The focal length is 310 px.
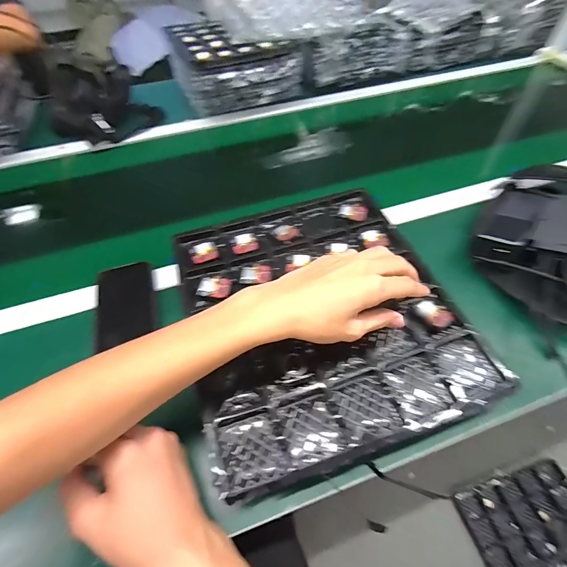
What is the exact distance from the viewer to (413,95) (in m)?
0.92

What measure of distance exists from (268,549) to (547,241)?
53.9 cm

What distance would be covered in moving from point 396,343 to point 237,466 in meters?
0.21

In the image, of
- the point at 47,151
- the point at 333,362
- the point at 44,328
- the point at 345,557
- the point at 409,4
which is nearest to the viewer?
the point at 333,362

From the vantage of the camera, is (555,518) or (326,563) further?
(555,518)

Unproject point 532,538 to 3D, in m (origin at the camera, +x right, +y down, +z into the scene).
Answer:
(0.648, 0.663, 0.795)

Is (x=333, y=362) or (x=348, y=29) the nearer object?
(x=333, y=362)

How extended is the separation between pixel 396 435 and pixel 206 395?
21.1 centimetres

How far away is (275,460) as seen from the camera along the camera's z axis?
282 millimetres

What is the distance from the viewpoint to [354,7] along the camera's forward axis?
70.1cm

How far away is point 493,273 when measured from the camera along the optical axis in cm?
42.2

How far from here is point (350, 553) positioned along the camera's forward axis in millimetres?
759

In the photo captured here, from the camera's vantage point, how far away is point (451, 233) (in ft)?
1.55

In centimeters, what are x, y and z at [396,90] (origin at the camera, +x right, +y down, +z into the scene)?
(32.4, -55.6, 87.8)

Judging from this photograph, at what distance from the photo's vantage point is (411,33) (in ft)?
2.56

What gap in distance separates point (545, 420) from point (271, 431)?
102.5 cm

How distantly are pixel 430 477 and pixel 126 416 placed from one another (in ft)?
3.22

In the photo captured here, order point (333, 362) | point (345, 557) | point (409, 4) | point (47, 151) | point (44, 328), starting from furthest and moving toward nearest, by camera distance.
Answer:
point (409, 4)
point (345, 557)
point (47, 151)
point (44, 328)
point (333, 362)

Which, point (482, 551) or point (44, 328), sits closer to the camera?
point (44, 328)

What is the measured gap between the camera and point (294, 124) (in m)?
0.88

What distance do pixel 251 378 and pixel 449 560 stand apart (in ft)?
2.75

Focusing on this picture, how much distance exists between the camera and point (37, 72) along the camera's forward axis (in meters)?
0.79

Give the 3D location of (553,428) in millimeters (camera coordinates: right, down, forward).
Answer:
(794, 424, 896)
